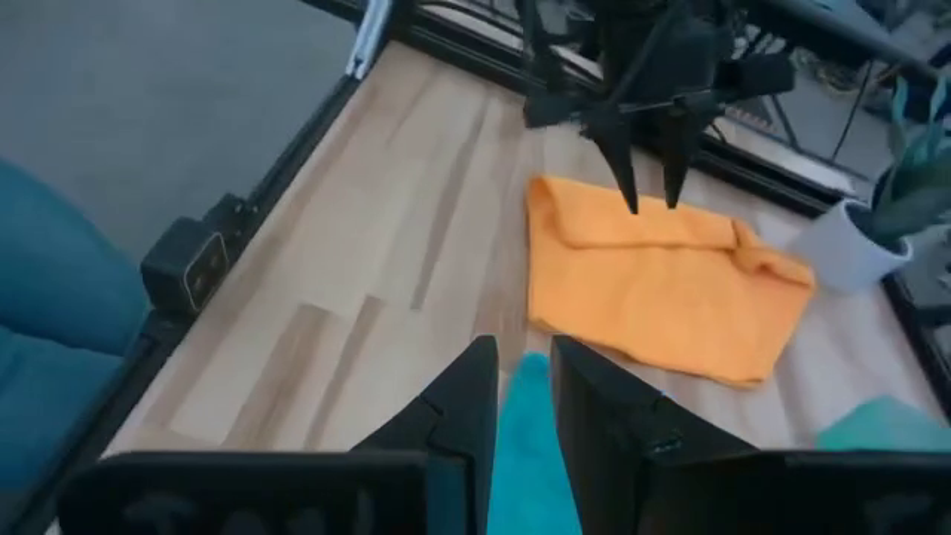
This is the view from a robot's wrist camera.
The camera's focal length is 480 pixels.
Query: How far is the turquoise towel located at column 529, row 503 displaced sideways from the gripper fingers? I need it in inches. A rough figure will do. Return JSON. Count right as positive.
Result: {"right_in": 1}
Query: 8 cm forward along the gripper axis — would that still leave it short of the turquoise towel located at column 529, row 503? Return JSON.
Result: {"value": true}
